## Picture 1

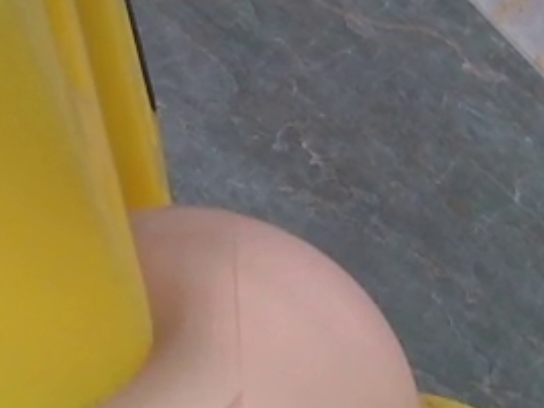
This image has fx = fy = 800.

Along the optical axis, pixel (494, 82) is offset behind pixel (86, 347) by 54.3 cm.
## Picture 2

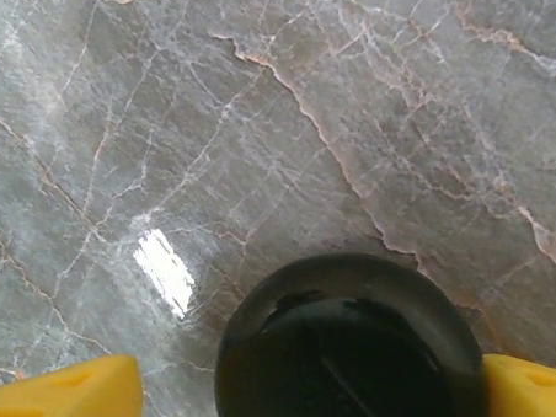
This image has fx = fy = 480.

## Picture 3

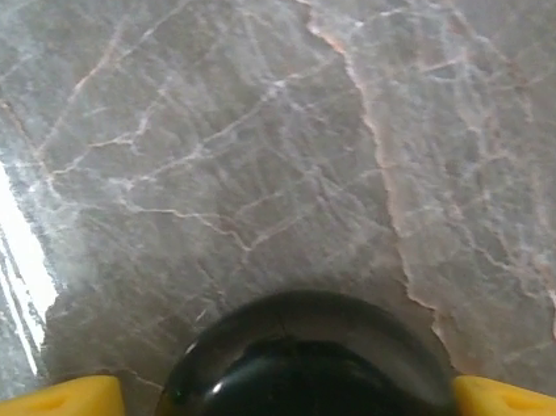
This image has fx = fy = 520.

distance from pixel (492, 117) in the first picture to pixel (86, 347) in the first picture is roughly 55.2 cm
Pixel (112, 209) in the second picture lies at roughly 11.2 cm from the camera.
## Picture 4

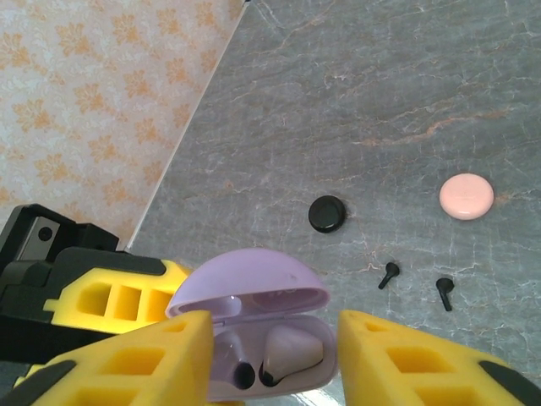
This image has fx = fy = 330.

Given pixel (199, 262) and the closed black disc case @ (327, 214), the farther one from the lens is pixel (199, 262).
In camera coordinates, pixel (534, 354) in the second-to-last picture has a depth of 9.3 cm.
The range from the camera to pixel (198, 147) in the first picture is 50.1 cm.
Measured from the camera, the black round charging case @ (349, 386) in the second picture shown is 7.8 cm away.
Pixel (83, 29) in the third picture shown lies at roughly 8.6 cm from the camera.
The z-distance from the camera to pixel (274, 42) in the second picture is 9.7 cm.
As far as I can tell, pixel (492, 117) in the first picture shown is 58.3 cm from the camera.
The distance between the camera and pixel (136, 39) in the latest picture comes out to 62.7 cm.
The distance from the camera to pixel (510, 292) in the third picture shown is 9.2 cm.
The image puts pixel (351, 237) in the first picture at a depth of 49.0 cm.
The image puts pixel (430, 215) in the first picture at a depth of 51.6 cm.
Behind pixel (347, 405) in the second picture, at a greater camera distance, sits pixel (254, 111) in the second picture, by 2.1 cm.
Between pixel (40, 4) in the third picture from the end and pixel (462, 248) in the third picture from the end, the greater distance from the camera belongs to pixel (40, 4) in the third picture from the end.
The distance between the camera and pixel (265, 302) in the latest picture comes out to 9.7 cm.
